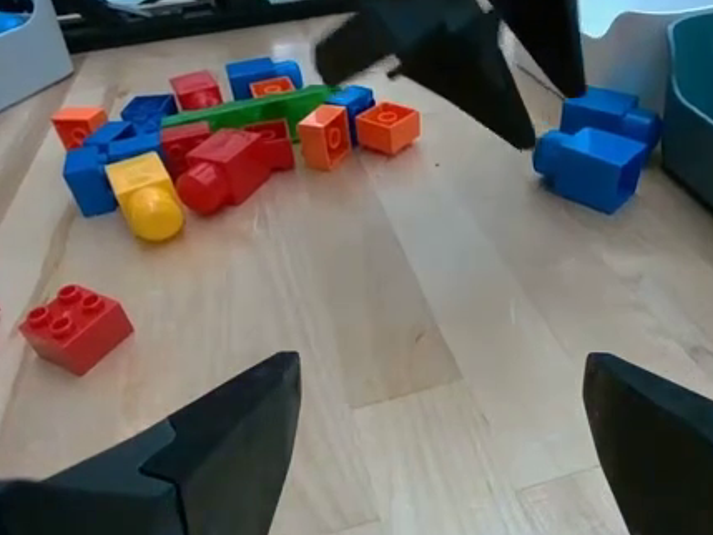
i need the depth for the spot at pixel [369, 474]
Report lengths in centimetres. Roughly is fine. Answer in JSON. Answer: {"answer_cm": 19}
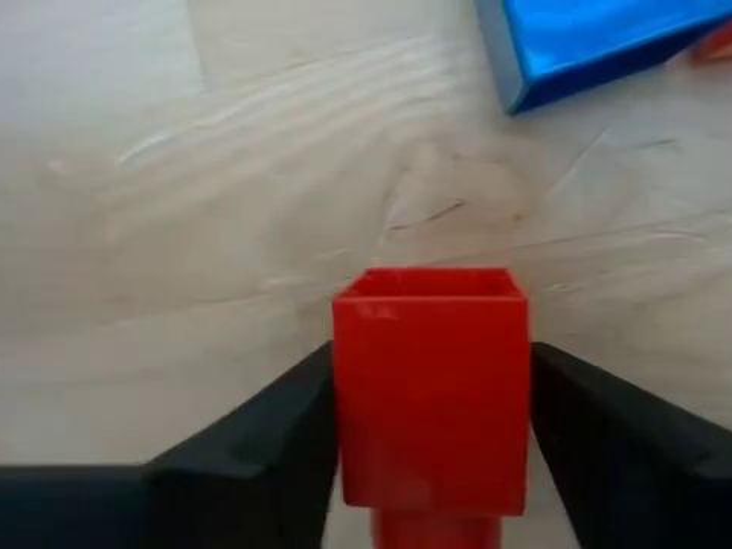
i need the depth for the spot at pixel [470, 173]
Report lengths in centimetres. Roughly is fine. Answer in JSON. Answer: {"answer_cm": 11}
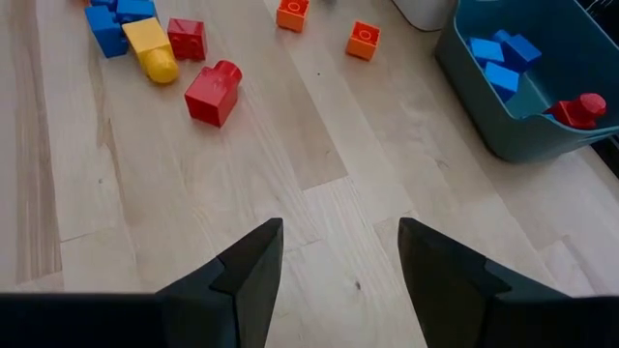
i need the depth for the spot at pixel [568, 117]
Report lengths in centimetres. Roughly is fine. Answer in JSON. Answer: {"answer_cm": 32}
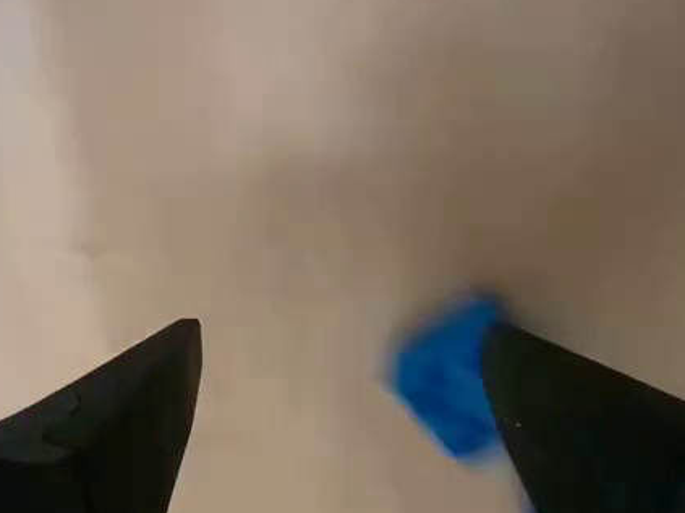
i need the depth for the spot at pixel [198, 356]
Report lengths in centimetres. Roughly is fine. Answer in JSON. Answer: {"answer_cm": 10}
